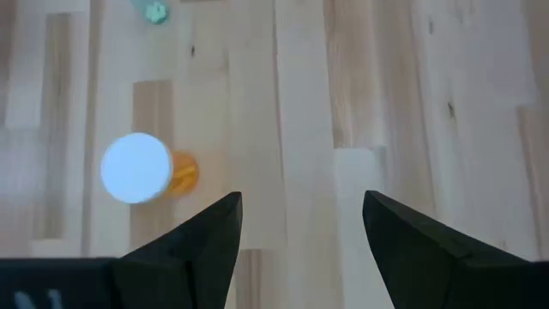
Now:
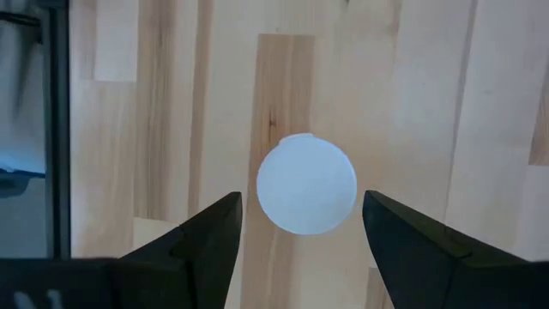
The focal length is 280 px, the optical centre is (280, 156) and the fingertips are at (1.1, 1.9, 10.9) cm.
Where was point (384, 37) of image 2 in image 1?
[219, 75]
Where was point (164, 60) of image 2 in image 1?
[62, 107]
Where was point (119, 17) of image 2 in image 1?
[28, 77]
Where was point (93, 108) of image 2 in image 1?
[2, 151]
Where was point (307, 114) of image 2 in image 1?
[172, 139]
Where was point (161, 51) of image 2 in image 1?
[60, 100]
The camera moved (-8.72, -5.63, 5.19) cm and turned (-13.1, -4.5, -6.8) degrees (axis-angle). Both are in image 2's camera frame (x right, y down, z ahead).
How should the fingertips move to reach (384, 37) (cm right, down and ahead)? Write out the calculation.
Match in image 1: (219, 75)
Lens distortion: small
Corrected for the turn = (219, 75) rotated by (13.1, 4.5, 6.8) degrees = (252, -5)
Disparity in x = 252 - 384 = -132 px
Pixels from centre = 252 - 280 = -28 px
Depth = (focal length × move right - pixels from centre × move ahead) / disparity = (280 × (-8.72) - (-28) × 5.19) / (-132) = (-2441.6 - (-145.32)) / (-132) = -2296.28 / (-132) = 17.4 cm
Right of the camera = (x - centre x) × depth / focal length = (384 - 280) × 17.4 / 280 = 6.5 cm
Down from the camera = (y - centre y) × depth / focal length = (37 - 156) × 17.4 / 280 = -7.4 cm
From the fingertips = (right, down, depth) - fingertips = (6.5, -7.4, 17.4) - (1.1, 1.9, 10.9) = (5.4, -9.3, 6.5) cm
Between the fingers? no
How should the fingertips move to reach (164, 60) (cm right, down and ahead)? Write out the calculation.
Match in image 1: (62, 107)
Lens distortion: small
Corrected for the turn = (62, 107) rotated by (13.1, 4.5, 6.8) degrees = (91, 16)
Disparity in x = 91 - 164 = -73 px
Pixels from centre = 91 - 280 = -189 px
Depth = (focal length × move right - pixels from centre × move ahead) / disparity = (280 × (-8.72) - (-189) × 5.19) / (-73) = (-2441.6 - (-980.91)) / (-73) = -1460.69 / (-73) = 20.0 cm
Right of the camera = (x - centre x) × depth / focal length = (164 - 280) × 20.0 / 280 = -8.3 cm
Down from the camera = (y - centre y) × depth / focal length = (60 - 156) × 20.0 / 280 = -6.9 cm
From the fingertips = (right, down, depth) - fingertips = (-8.3, -6.9, 20.0) - (1.1, 1.9, 10.9) = (-9.4, -8.8, 9.1) cm
Between the fingers? no
